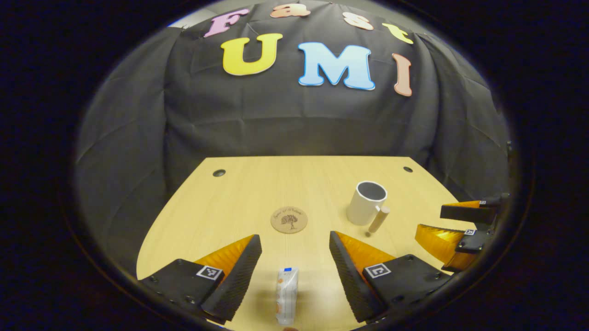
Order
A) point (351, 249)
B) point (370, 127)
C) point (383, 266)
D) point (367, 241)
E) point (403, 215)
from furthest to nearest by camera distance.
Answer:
point (370, 127), point (403, 215), point (367, 241), point (351, 249), point (383, 266)

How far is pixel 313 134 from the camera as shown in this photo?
795 mm

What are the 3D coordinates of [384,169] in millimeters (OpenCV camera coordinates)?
(458, -2, 650)

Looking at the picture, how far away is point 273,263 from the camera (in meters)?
0.256

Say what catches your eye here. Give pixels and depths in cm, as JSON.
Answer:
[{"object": "pale wood-grain counter", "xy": [257, 189], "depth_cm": 52.5}]

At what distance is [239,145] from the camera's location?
0.842 m

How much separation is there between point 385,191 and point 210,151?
38.10 inches

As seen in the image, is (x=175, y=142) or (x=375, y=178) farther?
(x=175, y=142)

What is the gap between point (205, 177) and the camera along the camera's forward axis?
58.4 centimetres

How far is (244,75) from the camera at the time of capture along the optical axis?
61.2 centimetres

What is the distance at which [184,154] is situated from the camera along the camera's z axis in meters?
0.842

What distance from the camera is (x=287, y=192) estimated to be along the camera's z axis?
50.8 centimetres

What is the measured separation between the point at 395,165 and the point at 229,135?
0.987m

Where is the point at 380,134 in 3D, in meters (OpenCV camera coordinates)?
(0.524, -0.242, 0.755)

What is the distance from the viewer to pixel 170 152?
31.24 inches

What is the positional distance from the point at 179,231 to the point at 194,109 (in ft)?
2.563

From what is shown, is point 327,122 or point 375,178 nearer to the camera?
point 375,178

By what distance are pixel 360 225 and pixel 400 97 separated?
85.0 centimetres
